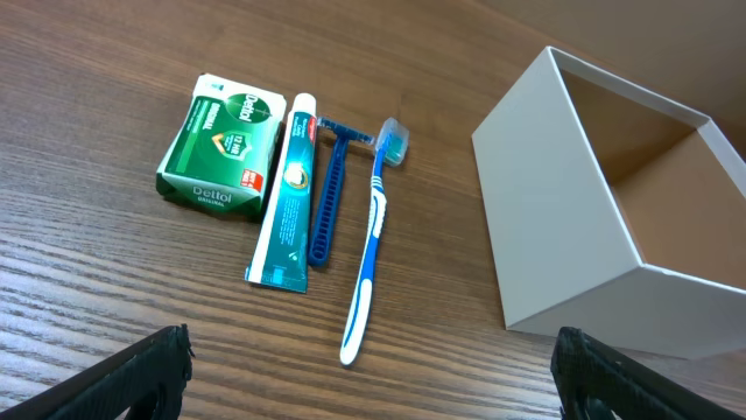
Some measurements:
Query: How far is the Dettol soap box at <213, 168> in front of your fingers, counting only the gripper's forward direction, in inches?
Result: 4.9
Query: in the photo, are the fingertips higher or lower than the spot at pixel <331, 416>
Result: higher
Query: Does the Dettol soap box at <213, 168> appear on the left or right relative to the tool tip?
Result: left
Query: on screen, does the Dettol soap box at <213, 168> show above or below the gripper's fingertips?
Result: above
